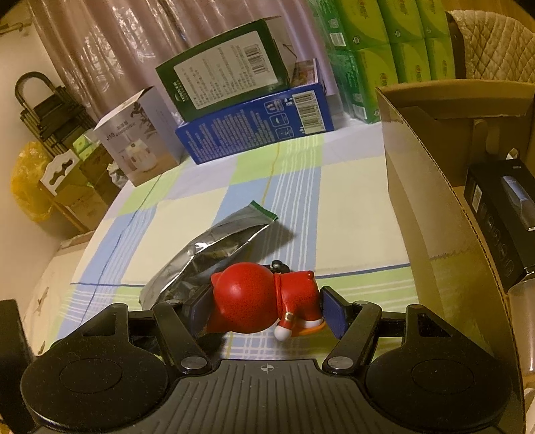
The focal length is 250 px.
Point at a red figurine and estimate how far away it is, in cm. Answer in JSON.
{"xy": [251, 295], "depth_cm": 12.1}
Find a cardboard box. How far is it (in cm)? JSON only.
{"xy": [136, 133], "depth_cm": 45.0}
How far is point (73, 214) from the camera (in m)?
1.12
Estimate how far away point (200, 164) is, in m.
0.48
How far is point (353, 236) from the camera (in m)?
0.25
